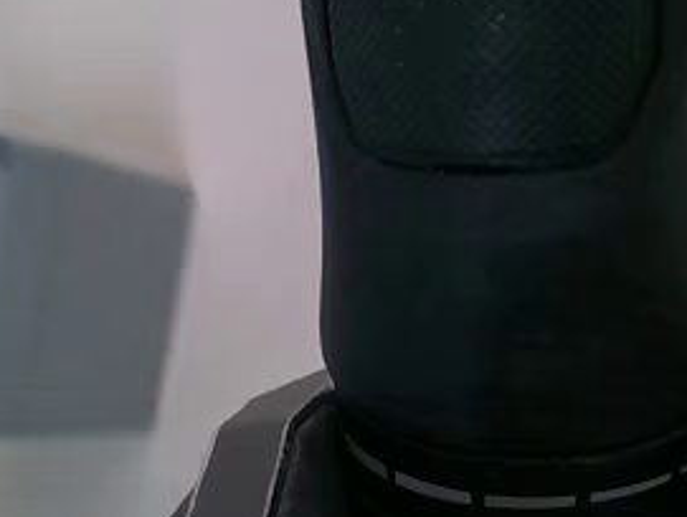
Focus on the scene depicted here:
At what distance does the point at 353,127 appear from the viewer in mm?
72

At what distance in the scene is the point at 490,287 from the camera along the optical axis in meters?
0.069

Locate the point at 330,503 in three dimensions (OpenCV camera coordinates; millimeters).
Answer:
(-1, 20, 81)

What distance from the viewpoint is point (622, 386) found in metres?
0.071

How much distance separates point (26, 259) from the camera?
0.231m

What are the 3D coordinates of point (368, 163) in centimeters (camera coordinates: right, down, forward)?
(0.2, -0.7, 7.2)

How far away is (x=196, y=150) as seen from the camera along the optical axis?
274mm

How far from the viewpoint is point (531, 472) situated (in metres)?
0.073

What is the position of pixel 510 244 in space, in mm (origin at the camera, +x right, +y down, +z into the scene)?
(12, -1, 68)

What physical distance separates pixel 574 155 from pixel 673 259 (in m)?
0.011

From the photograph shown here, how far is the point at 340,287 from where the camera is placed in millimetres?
79

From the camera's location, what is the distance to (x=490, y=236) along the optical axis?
68 mm

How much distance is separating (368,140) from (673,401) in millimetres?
30

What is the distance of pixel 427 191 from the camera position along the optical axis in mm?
70

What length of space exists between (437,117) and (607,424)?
26 millimetres

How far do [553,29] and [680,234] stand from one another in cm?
1.8

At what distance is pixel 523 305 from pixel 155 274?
0.203 metres
